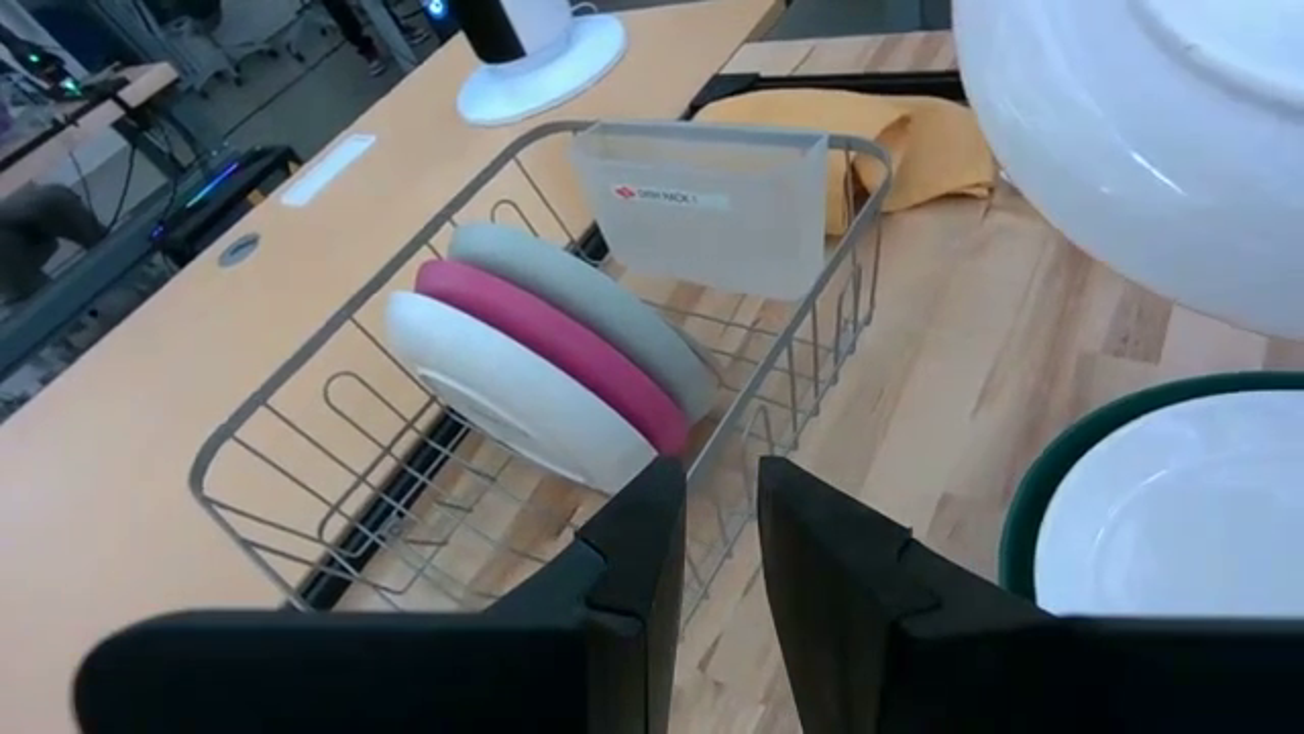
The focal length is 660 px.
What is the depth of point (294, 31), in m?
4.538
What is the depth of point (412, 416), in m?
0.592
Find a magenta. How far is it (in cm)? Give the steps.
Location: (561, 347)
Edge pixels: (430, 260), (685, 429)
Size in the image = √((685 - 430)² + (429 - 260)²) = 306 px
Real size ≈ 16.8 cm
Depth = focal length × real size / size in the image = 660 × 16.8 / 306 = 36.2 cm
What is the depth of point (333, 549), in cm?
50.2
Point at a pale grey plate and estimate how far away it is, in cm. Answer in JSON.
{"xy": [593, 306], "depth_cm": 34.5}
